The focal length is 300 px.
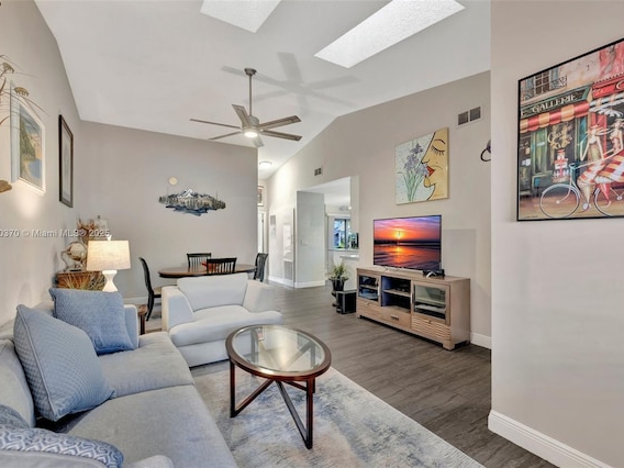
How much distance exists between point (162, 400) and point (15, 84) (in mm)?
2367

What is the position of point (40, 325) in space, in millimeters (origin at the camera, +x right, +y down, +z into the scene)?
(-1234, 417, 1408)

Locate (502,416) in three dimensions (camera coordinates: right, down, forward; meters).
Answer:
(1.23, 1.17, 1.89)

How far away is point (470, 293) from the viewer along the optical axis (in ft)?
11.7

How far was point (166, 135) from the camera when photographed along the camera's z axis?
5.74 meters

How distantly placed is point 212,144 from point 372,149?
10.7 ft

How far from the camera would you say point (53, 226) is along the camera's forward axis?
3149 millimetres

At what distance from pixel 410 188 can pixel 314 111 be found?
7.01 feet

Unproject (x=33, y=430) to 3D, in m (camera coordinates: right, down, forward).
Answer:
(-0.64, 0.45, 0.72)

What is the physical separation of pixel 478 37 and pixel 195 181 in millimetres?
5082

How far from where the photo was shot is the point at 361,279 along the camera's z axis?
187 inches

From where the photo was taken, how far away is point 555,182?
5.34 feet

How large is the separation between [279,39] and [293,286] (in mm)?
5439

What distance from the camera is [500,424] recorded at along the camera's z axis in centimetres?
190

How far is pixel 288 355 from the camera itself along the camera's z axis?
7.11 ft

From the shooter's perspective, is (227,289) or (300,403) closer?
(300,403)

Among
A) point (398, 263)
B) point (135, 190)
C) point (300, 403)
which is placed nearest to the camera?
point (300, 403)

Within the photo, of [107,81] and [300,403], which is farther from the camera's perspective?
[107,81]

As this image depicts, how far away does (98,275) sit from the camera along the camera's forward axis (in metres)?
3.29

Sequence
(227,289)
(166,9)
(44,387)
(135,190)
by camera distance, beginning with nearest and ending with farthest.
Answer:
1. (44,387)
2. (166,9)
3. (227,289)
4. (135,190)

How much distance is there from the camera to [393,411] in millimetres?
2178

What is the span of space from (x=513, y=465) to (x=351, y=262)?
15.4 ft

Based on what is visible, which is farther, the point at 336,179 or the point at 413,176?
the point at 336,179
